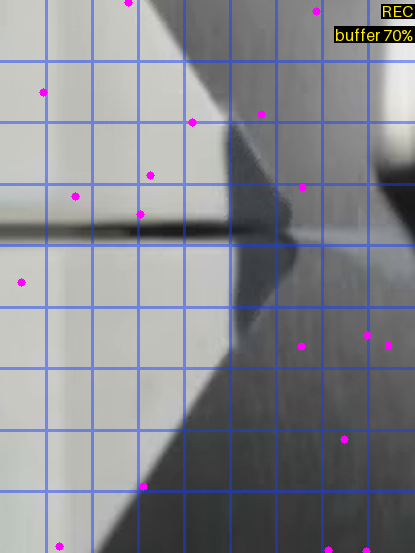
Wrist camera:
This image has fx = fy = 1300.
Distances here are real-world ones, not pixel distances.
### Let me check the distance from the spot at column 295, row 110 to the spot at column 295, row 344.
I'd say 55mm.

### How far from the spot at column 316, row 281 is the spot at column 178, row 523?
That's roughly 48mm.

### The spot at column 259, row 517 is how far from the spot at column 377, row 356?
They're about 32mm apart.

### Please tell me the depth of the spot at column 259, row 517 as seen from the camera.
Estimated at 204mm.

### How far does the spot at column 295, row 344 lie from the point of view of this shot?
I'd say 219mm.

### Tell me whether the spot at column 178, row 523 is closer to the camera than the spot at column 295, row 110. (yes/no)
yes

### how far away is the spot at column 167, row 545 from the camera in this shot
That's 209mm.

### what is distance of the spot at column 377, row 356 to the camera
Somewhere near 210mm.

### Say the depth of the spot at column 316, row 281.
Maybe 225mm.

